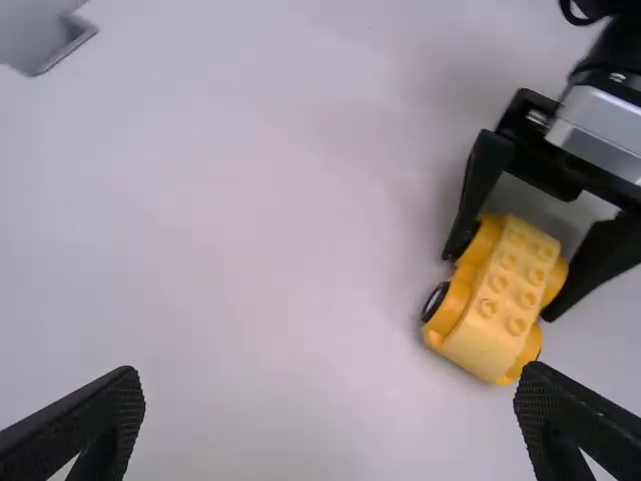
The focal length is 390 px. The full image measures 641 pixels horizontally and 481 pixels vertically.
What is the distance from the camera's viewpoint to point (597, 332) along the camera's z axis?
242 millimetres

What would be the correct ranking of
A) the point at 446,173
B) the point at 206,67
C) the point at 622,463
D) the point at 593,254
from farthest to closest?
the point at 206,67, the point at 446,173, the point at 593,254, the point at 622,463

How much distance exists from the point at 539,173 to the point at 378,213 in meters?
0.103

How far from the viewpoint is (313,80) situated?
1.000 feet

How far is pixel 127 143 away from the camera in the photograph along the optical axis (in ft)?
0.878

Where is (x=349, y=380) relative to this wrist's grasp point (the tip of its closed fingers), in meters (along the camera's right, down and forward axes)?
(0.011, 0.041, 0.123)

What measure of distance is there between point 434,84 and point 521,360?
22.0 cm

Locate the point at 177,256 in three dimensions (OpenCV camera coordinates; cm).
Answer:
(-9.3, 0.7, 23.8)

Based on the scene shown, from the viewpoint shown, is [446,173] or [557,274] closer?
[557,274]

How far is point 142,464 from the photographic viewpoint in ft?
0.635

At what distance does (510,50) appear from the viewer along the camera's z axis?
0.337 meters

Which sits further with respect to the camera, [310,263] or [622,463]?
[310,263]

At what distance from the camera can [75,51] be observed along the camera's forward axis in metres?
0.298

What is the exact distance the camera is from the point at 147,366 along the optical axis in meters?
0.212

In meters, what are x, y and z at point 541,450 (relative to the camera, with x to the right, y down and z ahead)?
(0.046, 0.045, 0.085)

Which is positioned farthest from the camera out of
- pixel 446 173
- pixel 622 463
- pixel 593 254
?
pixel 446 173

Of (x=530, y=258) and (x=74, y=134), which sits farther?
(x=74, y=134)

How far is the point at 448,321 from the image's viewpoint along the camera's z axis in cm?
20.6

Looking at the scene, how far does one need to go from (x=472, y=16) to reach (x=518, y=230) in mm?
238

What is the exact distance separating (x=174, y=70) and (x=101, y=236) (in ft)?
0.468

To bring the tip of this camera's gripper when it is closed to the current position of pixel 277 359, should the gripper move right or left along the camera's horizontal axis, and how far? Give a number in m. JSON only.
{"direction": "left", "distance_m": 0.029}

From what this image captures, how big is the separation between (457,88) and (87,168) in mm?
280

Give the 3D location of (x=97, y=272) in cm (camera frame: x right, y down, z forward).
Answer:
(-13.7, 1.6, 23.0)

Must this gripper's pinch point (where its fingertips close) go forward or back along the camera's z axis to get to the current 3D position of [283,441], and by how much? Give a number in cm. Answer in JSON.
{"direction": "forward", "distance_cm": 10.8}

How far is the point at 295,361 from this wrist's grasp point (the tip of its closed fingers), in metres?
0.130

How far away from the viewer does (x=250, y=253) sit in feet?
0.798
